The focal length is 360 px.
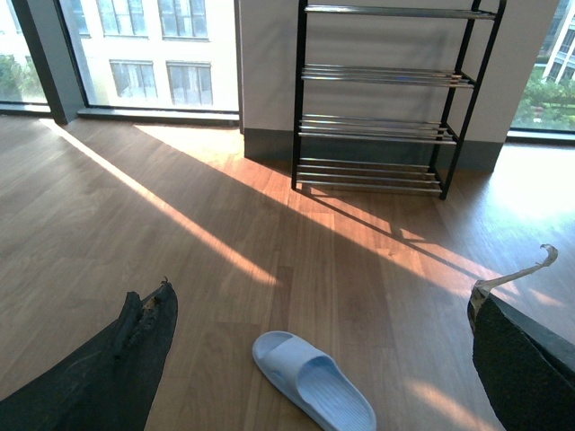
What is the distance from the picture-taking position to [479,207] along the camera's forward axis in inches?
42.91

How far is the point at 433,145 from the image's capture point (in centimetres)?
133.0

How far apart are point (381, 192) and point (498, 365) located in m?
1.099

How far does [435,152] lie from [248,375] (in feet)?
3.538

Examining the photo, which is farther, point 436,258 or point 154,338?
point 436,258

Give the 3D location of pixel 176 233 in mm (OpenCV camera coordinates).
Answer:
(-287, 32, 931)

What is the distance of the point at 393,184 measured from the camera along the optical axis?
1214mm

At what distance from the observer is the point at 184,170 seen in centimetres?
124.7

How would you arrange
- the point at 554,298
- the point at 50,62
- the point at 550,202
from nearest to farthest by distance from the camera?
the point at 554,298 → the point at 550,202 → the point at 50,62

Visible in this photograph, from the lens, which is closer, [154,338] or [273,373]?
[154,338]

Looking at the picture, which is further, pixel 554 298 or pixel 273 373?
pixel 554 298

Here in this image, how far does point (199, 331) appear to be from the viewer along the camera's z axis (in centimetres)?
68.5

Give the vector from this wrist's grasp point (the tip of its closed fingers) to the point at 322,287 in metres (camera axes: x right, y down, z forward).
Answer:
(0.067, 0.126, 0.684)

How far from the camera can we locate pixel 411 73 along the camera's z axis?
1162 mm

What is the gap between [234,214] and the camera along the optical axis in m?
1.014

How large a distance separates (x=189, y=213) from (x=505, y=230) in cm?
88.4

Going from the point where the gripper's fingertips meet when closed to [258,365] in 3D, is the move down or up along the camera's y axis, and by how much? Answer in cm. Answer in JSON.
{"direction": "down", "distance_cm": 23.1}

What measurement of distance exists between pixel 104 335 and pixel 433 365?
26.75 inches

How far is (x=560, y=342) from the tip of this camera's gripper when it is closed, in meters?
0.056

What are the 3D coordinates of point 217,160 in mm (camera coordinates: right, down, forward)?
(-258, -224, 1331)

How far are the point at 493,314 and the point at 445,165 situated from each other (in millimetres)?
1403

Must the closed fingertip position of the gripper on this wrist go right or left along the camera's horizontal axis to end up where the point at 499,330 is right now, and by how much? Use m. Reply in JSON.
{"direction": "right", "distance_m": 0.041}

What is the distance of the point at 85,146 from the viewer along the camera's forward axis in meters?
1.417

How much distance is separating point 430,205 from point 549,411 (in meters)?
1.093

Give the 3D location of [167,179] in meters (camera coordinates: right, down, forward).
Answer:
(-0.396, -0.137, 1.184)

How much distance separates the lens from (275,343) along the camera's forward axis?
0.637 meters

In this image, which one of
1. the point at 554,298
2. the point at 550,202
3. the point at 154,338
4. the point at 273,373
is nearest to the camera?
the point at 154,338
